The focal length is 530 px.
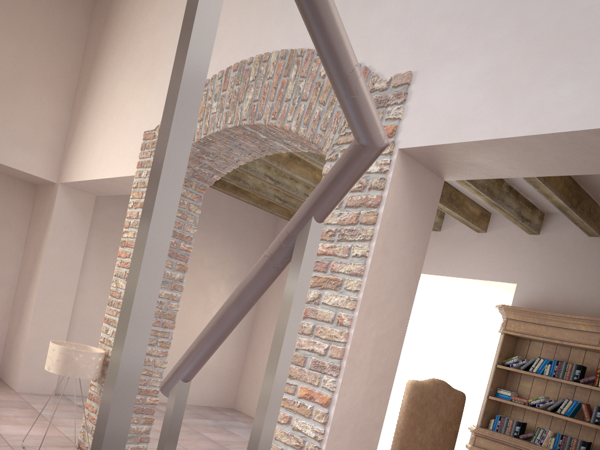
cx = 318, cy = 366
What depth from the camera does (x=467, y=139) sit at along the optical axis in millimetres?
2099

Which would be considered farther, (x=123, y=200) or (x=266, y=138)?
(x=123, y=200)

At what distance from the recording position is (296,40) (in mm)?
2963

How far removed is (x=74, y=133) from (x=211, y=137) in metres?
2.68

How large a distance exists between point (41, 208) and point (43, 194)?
0.51ft

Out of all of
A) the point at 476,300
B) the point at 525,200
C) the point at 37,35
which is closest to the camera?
the point at 525,200

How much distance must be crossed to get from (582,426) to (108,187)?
4760mm

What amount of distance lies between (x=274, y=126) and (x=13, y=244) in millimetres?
4380

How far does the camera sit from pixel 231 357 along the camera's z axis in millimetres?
7520

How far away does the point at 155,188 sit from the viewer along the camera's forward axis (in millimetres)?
631

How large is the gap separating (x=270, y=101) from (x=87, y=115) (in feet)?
9.95

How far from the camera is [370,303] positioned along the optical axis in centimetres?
244

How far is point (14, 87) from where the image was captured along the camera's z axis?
5.12 metres

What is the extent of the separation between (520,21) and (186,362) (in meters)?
1.87

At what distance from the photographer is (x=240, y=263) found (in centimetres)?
730

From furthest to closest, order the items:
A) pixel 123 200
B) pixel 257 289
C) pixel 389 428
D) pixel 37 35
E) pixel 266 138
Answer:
pixel 389 428
pixel 123 200
pixel 37 35
pixel 266 138
pixel 257 289

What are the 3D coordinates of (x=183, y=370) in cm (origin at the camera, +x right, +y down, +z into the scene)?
(-29, 1, 116)

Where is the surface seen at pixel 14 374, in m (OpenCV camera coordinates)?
(-3.28, 0.08, 5.74)

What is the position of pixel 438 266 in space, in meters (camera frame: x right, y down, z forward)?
(1.27, -1.06, 5.57)

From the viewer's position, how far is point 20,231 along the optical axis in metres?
6.01

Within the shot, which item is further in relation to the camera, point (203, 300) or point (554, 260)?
point (203, 300)

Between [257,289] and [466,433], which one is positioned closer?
[257,289]

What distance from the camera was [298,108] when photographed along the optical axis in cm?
285
